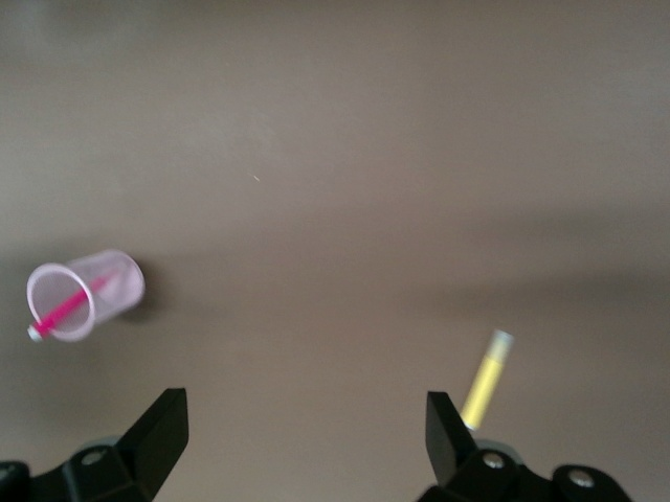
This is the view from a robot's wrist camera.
larger camera distance the spot at (216,96) or the spot at (228,402)	The spot at (228,402).
the spot at (228,279) distance from viewpoint	53.5 cm.
the spot at (329,179) observed depth	48.3 cm.
true distance the spot at (645,99) to the spot at (228,279)	51.0 cm.
